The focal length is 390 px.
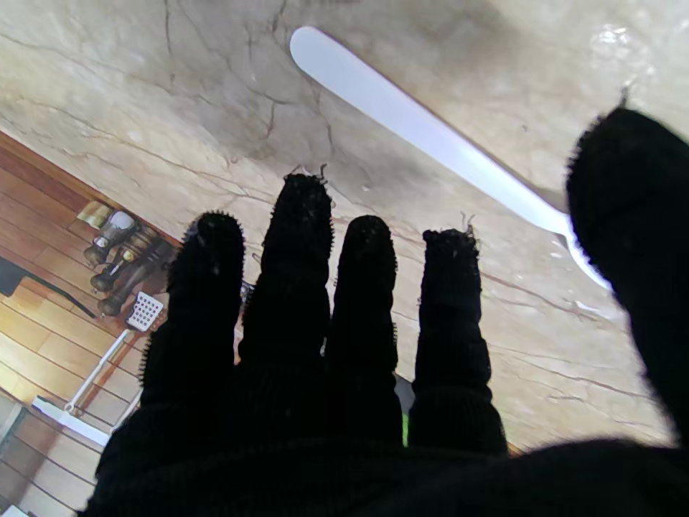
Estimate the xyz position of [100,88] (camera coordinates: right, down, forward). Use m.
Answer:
(-0.146, -0.101, 0.224)

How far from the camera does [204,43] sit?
16.2cm

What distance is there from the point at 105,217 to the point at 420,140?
1.707 feet

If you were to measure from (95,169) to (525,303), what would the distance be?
35.7 cm

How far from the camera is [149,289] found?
519 mm

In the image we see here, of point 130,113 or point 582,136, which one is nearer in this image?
point 582,136

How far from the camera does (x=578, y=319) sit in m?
0.214

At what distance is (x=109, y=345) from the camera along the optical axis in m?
0.480

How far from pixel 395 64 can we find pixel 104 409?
50.7 cm

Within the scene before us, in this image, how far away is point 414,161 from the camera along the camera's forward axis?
0.170 metres

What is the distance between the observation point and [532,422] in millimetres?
382

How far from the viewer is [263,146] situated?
0.205 metres

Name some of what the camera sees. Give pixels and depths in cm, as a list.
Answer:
- spoon (410, 122): 15.3 cm

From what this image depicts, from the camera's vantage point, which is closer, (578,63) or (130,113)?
(578,63)

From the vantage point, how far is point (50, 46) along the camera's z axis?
0.684 ft

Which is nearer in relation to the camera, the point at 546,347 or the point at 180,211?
the point at 546,347

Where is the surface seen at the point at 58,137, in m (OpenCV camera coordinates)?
(-0.237, -0.100, 0.309)
